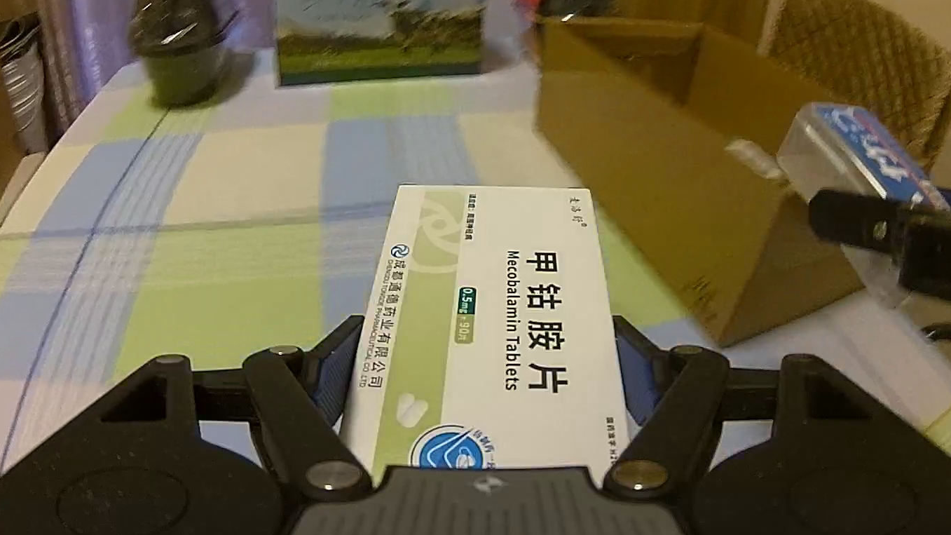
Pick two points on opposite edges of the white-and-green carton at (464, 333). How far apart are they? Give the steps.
True size ≈ 6.7 cm
Edge pixels: (362, 333), (613, 334)
Apparent size = sqrt((613 - 362)^2 + (334 - 333)^2) = 251 px
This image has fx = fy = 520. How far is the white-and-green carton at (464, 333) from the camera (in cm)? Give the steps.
Depth = focal length * true size / apparent size = 520 * 6.7 / 251 = 13.9 cm
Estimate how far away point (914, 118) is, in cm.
63.1
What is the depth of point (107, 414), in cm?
6.4
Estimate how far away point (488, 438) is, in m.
0.112
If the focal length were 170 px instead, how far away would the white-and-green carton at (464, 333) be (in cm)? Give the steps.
Depth = focal length * true size / apparent size = 170 * 6.7 / 251 = 4.5 cm
